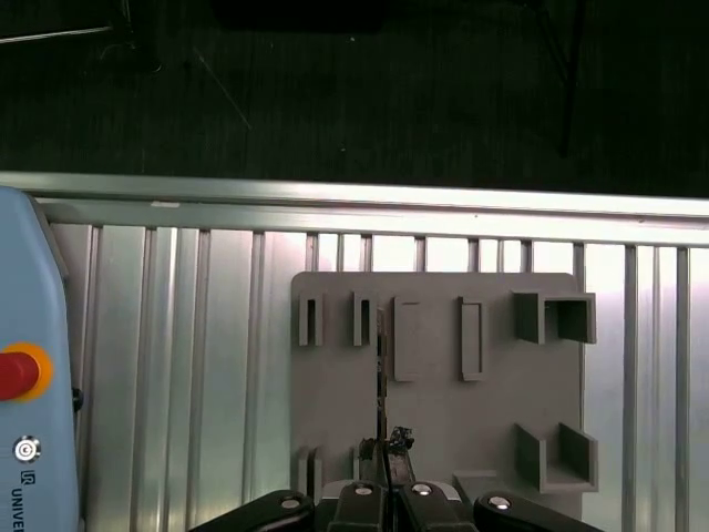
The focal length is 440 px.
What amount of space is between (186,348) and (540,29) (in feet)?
4.09

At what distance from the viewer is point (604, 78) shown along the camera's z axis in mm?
1148

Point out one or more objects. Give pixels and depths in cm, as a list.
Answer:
- grey holder tray (443, 410): 31.2 cm
- slatted desk (166, 331): 31.5 cm

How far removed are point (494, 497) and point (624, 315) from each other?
0.900ft

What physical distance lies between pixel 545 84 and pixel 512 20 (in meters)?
0.19

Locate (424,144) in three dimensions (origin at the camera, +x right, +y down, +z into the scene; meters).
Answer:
(0.181, -0.324, 1.128)

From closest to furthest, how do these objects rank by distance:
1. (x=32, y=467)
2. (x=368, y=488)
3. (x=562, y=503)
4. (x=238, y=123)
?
1. (x=368, y=488)
2. (x=32, y=467)
3. (x=562, y=503)
4. (x=238, y=123)

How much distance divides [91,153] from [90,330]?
1000 mm

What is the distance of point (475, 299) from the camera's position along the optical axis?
304mm

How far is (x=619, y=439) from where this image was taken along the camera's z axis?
12.51 inches

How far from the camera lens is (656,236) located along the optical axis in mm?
326

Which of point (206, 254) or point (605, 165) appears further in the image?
point (605, 165)

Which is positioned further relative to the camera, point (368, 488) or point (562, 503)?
point (562, 503)

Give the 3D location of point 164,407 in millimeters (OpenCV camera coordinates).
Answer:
(-137, 98, 314)

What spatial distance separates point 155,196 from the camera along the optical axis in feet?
1.04

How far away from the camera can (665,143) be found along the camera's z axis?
3.743ft

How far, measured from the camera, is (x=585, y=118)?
44.86 inches

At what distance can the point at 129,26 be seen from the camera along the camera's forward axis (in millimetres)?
1027
